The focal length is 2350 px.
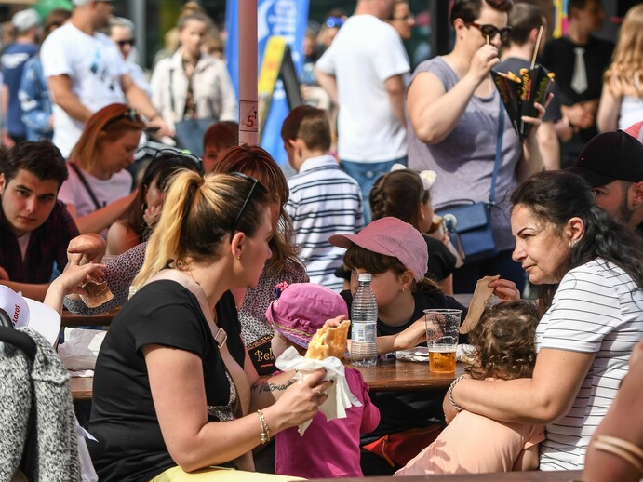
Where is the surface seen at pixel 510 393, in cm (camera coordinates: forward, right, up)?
(650, 52, -42)

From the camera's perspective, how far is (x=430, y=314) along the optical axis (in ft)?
25.7

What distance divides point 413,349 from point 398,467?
457 mm

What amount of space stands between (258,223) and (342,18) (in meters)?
19.9

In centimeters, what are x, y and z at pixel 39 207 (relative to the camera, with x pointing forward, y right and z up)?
(1011, -121, 15)

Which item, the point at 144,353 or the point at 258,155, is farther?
the point at 258,155

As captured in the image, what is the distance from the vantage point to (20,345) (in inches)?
220

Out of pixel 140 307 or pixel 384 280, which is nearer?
pixel 140 307

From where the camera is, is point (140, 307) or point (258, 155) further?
point (258, 155)

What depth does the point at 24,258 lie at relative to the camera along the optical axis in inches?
410

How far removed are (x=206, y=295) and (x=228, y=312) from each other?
0.84 m

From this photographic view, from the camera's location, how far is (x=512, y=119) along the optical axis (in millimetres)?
11546

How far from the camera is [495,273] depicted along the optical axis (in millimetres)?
11778

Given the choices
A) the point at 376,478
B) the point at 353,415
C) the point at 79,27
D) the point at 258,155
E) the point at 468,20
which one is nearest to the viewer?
the point at 376,478

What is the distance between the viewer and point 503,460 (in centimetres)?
677

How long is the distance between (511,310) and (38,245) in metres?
3.94

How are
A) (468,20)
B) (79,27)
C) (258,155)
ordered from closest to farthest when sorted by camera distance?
(258,155)
(468,20)
(79,27)

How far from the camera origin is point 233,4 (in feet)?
68.5

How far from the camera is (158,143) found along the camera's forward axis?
15921mm

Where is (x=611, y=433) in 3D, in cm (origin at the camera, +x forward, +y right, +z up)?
(461, 57, -38)

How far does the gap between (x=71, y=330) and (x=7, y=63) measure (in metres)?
16.4

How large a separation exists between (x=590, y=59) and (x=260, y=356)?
969 cm

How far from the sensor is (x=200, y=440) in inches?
234
